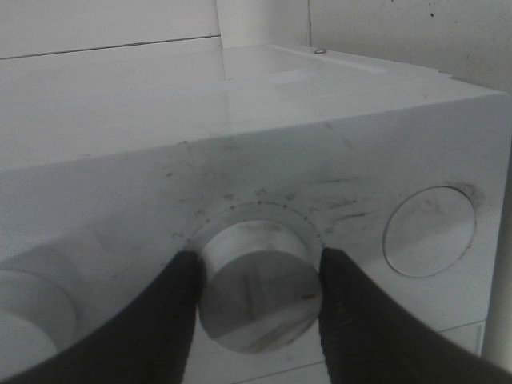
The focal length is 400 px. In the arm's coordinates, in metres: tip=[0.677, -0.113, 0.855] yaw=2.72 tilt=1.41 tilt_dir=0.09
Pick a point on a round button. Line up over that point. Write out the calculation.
Round button: at (430, 232)
Where the gripper would land: (256, 280)
Error right in the picture ≈ -0.009 m (measured in the arm's xy plane; from this camera angle, the point appears right of the landing spot)
Error up in the picture ≈ -0.004 m
Picture right, in the arm's axes = (cos(yaw), sin(yaw)) = (cos(2.72), sin(2.72)) = (-0.912, 0.409)
Picture up, in the arm's axes = (-sin(yaw), cos(yaw)) = (-0.409, -0.912)
Move = error right · picture right + error up · picture up = -0.009 · (-0.912, 0.409) + (-0.004) · (-0.409, -0.912) = (0.010, 0.000) m
New position = tip + move = (0.677, -0.113) + (0.010, 0.000) = (0.687, -0.113) m
Length of the move = √(0.010² + 0.000²) = 0.010 m
Lined up to begin with (within 0.02 m)? 0.010 < 0.02, so yes
